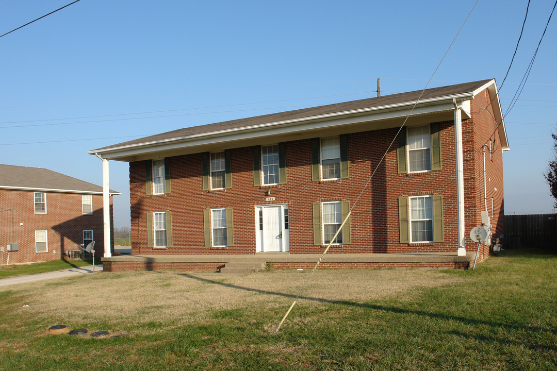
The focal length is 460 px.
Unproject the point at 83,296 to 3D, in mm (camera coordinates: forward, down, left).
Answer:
(12195, 2937, 5159)

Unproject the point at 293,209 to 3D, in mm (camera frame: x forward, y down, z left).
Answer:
(17344, 901, -572)

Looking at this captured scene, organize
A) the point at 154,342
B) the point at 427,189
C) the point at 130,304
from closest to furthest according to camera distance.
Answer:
the point at 154,342, the point at 130,304, the point at 427,189

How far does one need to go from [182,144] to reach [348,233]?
7.37 meters

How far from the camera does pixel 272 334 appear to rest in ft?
22.4

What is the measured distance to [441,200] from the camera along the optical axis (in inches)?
579

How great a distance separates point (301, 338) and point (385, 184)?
32.7 feet

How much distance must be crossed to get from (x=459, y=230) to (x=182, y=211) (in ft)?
37.5

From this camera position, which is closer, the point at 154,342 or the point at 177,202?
the point at 154,342

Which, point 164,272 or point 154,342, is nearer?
point 154,342

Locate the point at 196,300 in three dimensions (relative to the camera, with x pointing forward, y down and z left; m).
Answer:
(10.32, 2.57, 1.84)

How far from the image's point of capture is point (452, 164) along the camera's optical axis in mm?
14625

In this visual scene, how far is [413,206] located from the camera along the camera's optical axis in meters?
15.2

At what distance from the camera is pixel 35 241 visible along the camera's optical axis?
28.0 m

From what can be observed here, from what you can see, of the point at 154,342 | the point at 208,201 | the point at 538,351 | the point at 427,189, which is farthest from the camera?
the point at 208,201

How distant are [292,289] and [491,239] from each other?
9.62 meters

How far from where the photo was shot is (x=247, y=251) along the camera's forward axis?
18.1 metres

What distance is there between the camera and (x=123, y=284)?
1431 centimetres

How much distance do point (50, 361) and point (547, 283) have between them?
9.49 m

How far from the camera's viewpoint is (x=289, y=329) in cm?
696

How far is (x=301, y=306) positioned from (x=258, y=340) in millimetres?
2177

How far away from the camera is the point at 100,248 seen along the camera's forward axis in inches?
1262

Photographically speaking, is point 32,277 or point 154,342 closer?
point 154,342
